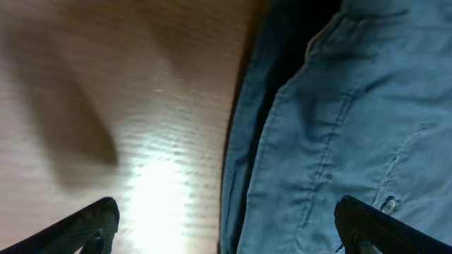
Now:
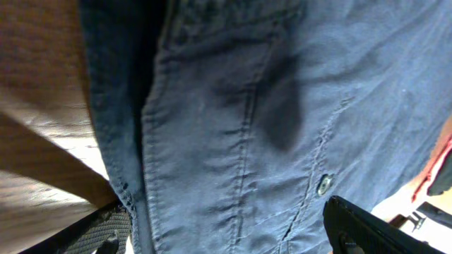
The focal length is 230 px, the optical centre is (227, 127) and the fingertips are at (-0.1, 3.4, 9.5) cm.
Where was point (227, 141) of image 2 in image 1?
[321, 130]
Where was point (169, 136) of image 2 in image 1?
[285, 113]
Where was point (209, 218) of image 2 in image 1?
[288, 193]
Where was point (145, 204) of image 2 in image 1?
[250, 164]
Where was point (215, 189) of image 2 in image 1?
[301, 168]
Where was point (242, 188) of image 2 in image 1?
[321, 175]
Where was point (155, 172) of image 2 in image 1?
[266, 139]
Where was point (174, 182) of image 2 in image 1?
[276, 151]
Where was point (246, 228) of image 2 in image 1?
[315, 214]
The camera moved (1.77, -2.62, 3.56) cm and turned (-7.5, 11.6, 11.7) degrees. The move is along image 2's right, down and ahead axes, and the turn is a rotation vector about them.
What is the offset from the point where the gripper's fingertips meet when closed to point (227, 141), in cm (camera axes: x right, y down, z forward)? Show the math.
Match in image 1: (321, 130)
Lens distortion: small
Without the rotation = (321, 130) rotated by (7.5, -11.6, -11.7) degrees = (267, 87)
Parallax in y = 87 - 141 = -54 px
Pixels from centre = 87 - 127 = -40 px
Depth = (focal length * move down - pixels from centre * move ahead) / parallax = (230 * (-2.62) - (-40) * 3.56) / (-54) = (-602.6 - (-142.4)) / (-54) = -460.2 / (-54) = 8.5 cm
Right of the camera = (x - centre x) * depth / focal length = (227 - 227) * 8.5 / 230 = 0.0 cm
Down from the camera = (y - centre y) * depth / focal length = (141 - 127) * 8.5 / 230 = 0.5 cm
Offset = (right, down, depth) - fingertips = (0.0, 0.5, 8.5) - (-0.1, 3.4, 9.5) = (0.1, -2.9, -1.0) cm
Would the fingertips close on that exact spot? no
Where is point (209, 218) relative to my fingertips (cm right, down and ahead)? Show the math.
Match in image 1: (288, 193)
Lens distortion: small
Without the rotation = (288, 193) rotated by (7.5, -11.6, -11.7) degrees = (248, 152)
Parallax in y = 152 - 218 = -66 px
Pixels from centre = 152 - 127 = 25 px
Depth = (focal length * move down - pixels from centre * move ahead) / parallax = (230 * (-2.62) - 25 * 3.56) / (-66) = (-602.6 - 89) / (-66) = -691.6 / (-66) = 10.5 cm
Right of the camera = (x - centre x) * depth / focal length = (209 - 227) * 10.5 / 230 = -0.8 cm
Down from the camera = (y - centre y) * depth / focal length = (218 - 127) * 10.5 / 230 = 4.2 cm
Offset = (right, down, depth) - fingertips = (-0.8, 4.2, 10.5) - (-0.1, 3.4, 9.5) = (-0.7, 0.8, 1.0) cm
Would the fingertips close on that exact spot? maybe
